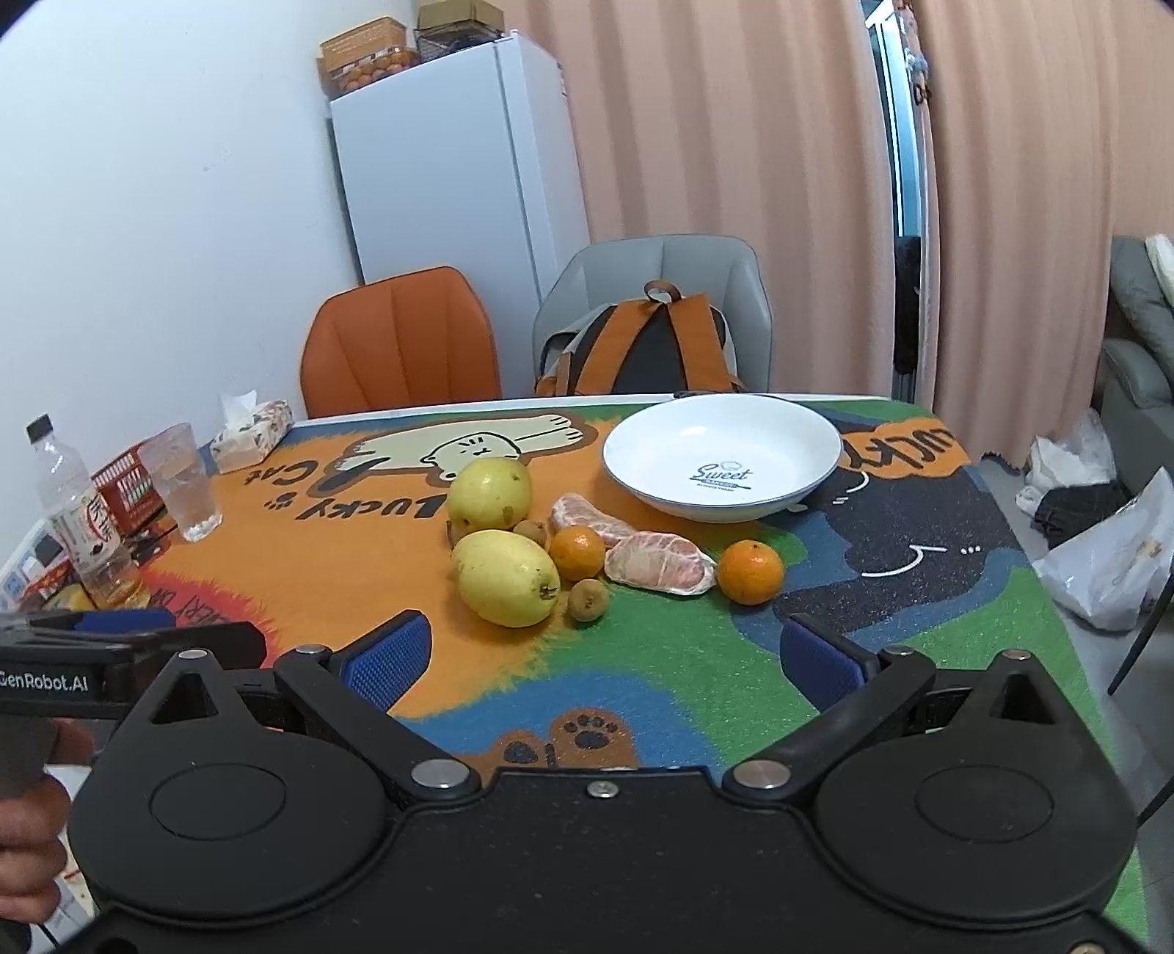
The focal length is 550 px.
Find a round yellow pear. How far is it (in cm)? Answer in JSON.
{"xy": [489, 494], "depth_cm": 42.0}
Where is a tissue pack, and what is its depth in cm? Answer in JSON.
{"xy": [253, 434], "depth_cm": 67.2}
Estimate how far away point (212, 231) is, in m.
0.82
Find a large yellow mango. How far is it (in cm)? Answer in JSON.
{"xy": [505, 577], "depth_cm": 32.4}
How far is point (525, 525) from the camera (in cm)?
41.5
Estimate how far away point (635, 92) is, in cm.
132.2
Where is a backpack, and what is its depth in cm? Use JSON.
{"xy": [646, 348], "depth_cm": 89.7}
